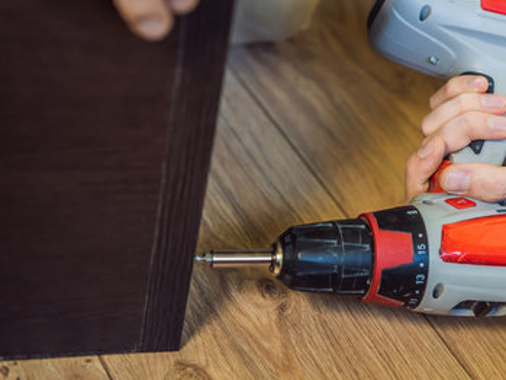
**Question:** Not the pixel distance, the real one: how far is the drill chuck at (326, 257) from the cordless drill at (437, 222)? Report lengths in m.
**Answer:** The straight-line distance between the drill chuck at (326, 257) and the cordless drill at (437, 222) is 0.08 meters.

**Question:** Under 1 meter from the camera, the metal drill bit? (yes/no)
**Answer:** yes

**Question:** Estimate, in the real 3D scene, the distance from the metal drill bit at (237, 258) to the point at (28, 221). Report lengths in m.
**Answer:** Measured point to point, the metal drill bit at (237, 258) and the point at (28, 221) are 0.15 meters apart.

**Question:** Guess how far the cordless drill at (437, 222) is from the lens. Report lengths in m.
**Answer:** Along the camera's viewing axis, the cordless drill at (437, 222) is 0.74 meters out.

